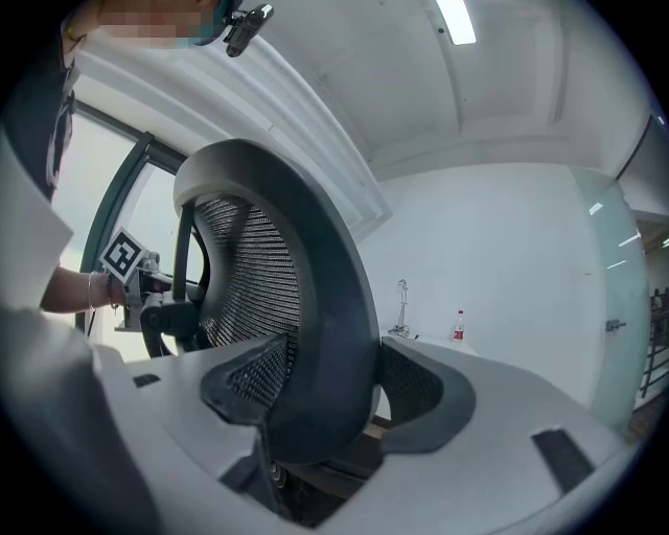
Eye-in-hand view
If you measured from the camera, would the spot at pixel (x=431, y=207) or the spot at pixel (x=470, y=334) be closer?
(a) the spot at pixel (x=470, y=334)
(b) the spot at pixel (x=431, y=207)
a
If you measured from the camera, would the spot at pixel (x=389, y=306) or the spot at pixel (x=323, y=160) be closer?
(a) the spot at pixel (x=389, y=306)
(b) the spot at pixel (x=323, y=160)
b
If you measured from the camera, would the spot at pixel (x=256, y=389) or the spot at pixel (x=287, y=176) be closer?
(a) the spot at pixel (x=256, y=389)
(b) the spot at pixel (x=287, y=176)
a
What's the depth of the spot at pixel (x=384, y=250) in this frame?
(a) 41.5 inches
(b) 60.2 inches
(c) 28.6 inches
b
